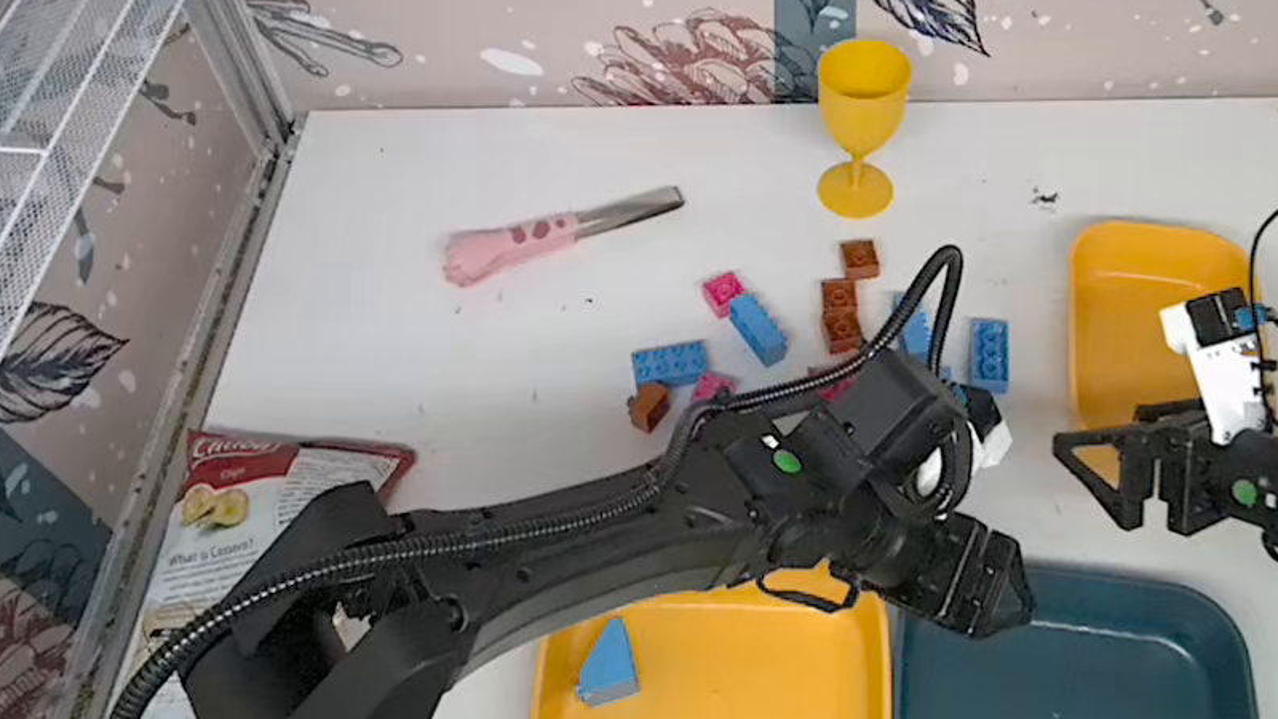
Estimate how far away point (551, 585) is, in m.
0.497
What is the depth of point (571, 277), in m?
1.113
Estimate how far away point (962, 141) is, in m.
1.218
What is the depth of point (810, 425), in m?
0.665
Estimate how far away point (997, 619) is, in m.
0.727
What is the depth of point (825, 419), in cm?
66.2
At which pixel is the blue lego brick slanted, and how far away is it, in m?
(609, 673), 0.844 m
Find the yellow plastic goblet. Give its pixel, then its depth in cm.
(858, 189), 118.1 cm
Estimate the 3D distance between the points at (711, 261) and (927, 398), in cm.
47.9
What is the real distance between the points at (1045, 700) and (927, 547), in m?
0.225
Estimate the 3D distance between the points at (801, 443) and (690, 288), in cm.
44.9
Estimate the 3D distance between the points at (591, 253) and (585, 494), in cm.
61.5
